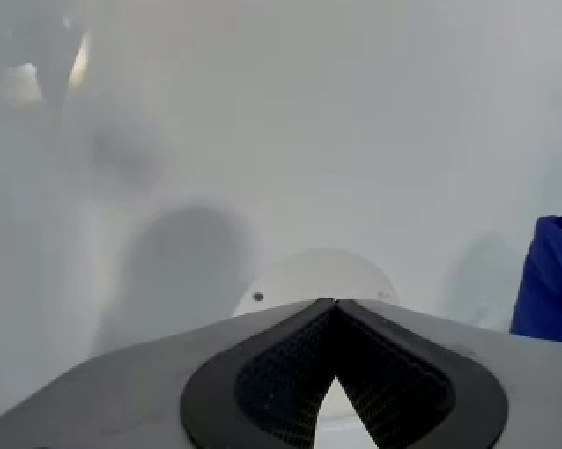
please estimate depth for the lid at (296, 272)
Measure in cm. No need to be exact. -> 50 cm
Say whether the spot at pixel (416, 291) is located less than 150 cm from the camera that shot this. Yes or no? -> yes
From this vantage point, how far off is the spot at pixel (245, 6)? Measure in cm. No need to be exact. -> 56 cm
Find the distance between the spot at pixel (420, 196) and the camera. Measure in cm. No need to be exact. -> 82 cm
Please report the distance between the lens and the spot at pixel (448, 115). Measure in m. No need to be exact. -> 0.73 m
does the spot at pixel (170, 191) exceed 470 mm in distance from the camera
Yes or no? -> yes
